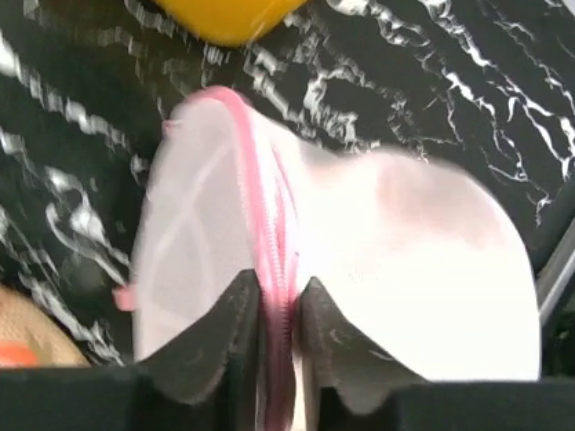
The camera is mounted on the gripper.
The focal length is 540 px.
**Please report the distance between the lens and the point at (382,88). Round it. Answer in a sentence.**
The point at (382,88) is at a depth of 40 centimeters.

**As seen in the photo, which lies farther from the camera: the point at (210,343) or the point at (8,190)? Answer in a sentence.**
Of the point at (210,343) and the point at (8,190), the more remote from the camera is the point at (8,190).

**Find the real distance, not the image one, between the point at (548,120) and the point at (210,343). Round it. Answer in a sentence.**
Measured point to point, the point at (548,120) and the point at (210,343) are 45 centimeters apart.

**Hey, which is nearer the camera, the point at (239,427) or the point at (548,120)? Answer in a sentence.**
Of the point at (239,427) and the point at (548,120), the camera is closer to the point at (239,427).

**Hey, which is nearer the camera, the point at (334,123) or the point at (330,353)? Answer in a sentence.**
Between the point at (334,123) and the point at (330,353), the lens is nearest to the point at (330,353).

